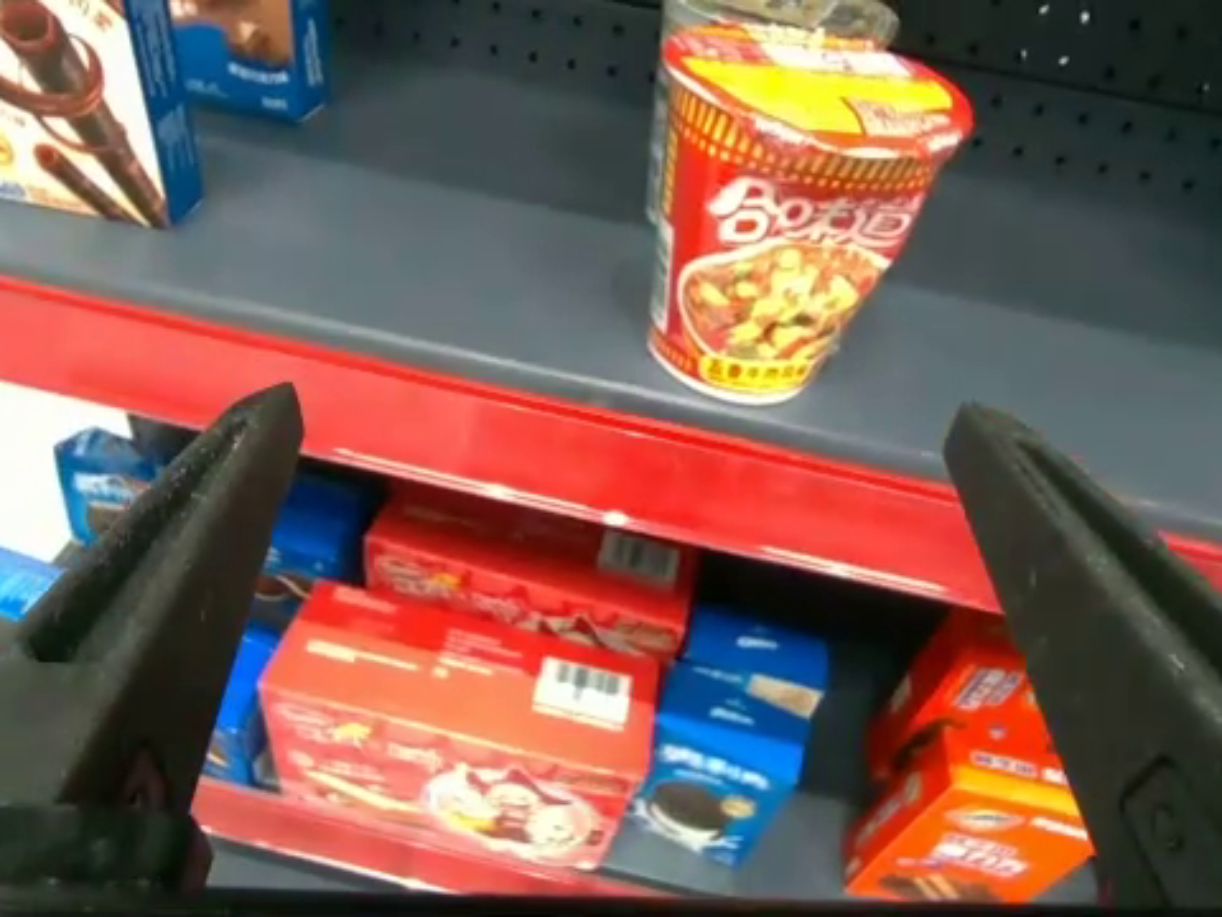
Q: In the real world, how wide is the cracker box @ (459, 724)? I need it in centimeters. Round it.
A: 23
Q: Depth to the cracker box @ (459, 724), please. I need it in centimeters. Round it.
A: 49
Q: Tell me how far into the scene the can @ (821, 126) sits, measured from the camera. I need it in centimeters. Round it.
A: 23
